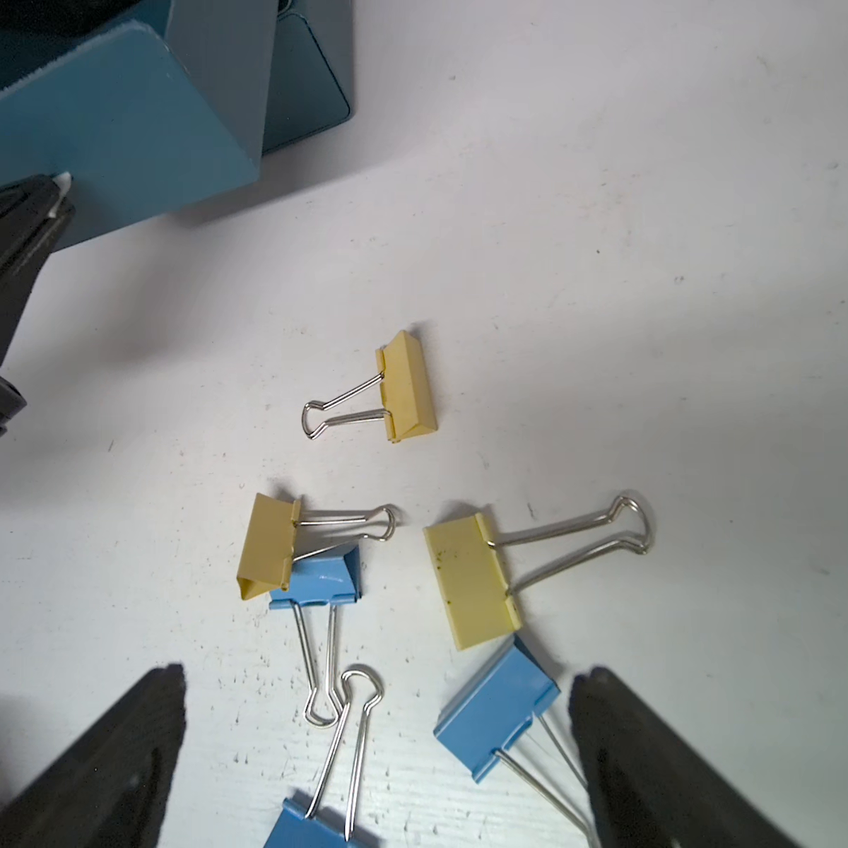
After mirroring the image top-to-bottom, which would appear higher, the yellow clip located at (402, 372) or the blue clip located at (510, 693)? The blue clip.
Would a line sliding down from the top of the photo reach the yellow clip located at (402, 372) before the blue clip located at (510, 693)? Yes.
